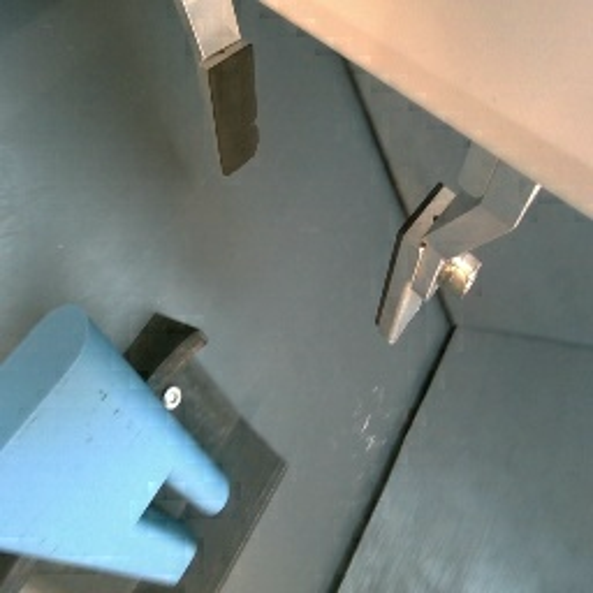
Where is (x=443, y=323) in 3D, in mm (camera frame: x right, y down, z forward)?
(163, 21, 382)

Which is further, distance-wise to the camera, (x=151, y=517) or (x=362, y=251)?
(x=362, y=251)

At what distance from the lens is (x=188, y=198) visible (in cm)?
22.8

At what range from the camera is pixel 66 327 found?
4.16 inches

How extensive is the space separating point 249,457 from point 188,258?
10.4 cm

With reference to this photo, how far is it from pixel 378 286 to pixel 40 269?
25.2 cm

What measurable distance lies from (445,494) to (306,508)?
13.0cm

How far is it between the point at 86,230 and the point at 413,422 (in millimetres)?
297

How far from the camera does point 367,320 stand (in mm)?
319

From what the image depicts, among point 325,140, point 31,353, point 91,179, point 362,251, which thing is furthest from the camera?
point 362,251

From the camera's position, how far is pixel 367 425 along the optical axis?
12.73 inches

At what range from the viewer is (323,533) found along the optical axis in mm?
299

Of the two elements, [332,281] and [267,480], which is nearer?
[267,480]

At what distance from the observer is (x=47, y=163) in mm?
186

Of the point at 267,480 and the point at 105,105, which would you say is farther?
the point at 267,480

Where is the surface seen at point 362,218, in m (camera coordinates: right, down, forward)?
(0.063, -0.050, 0.312)

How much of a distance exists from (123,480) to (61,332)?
2.12 inches

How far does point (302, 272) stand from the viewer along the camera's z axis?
27.8cm

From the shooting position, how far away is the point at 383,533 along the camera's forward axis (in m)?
0.310

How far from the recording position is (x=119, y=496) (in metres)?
0.137

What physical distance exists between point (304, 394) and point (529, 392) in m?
0.237

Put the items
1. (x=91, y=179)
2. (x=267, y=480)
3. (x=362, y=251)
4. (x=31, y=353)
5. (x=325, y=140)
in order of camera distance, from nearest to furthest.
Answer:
1. (x=31, y=353)
2. (x=91, y=179)
3. (x=267, y=480)
4. (x=325, y=140)
5. (x=362, y=251)

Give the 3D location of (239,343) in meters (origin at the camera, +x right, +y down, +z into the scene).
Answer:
(-0.034, 0.025, 0.251)
